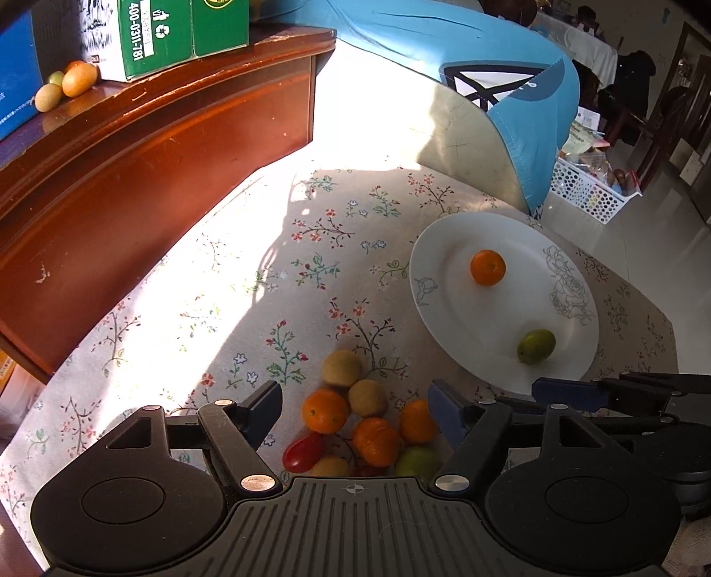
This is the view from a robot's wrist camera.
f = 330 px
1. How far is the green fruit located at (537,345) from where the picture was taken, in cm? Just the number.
23.5
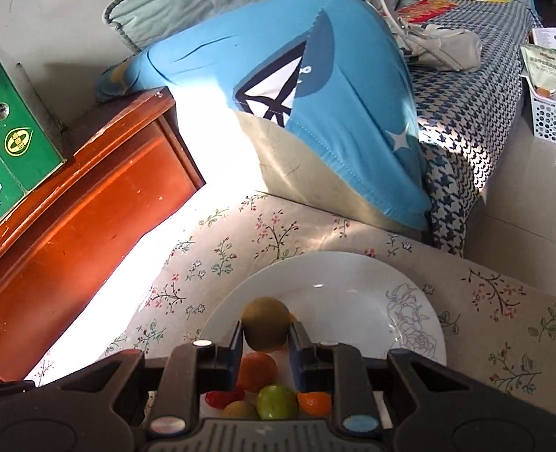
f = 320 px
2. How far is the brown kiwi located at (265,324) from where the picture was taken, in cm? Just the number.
13.6
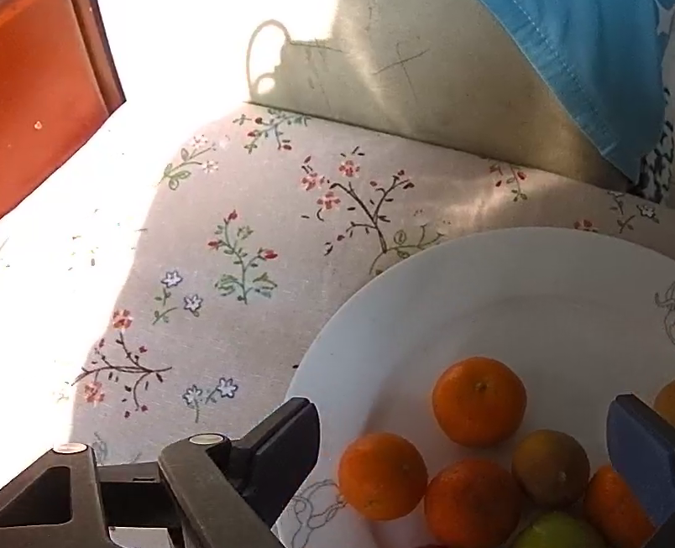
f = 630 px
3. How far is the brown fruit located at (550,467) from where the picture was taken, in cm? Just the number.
18.7
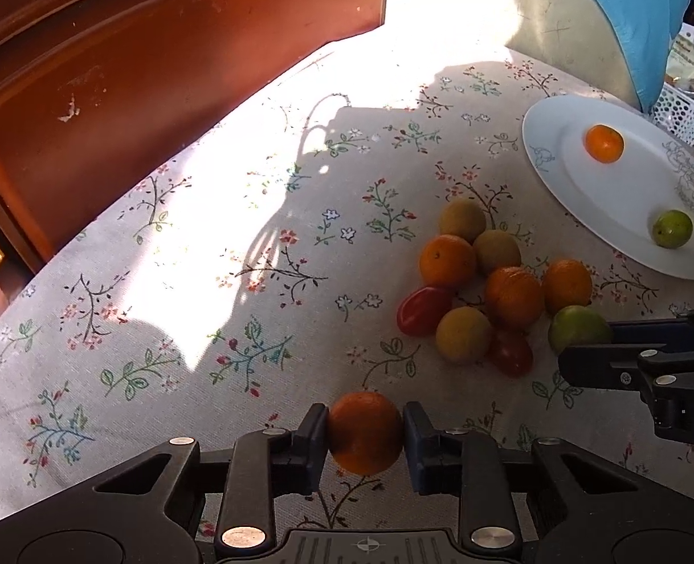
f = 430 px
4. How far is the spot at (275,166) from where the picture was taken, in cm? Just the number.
27.8
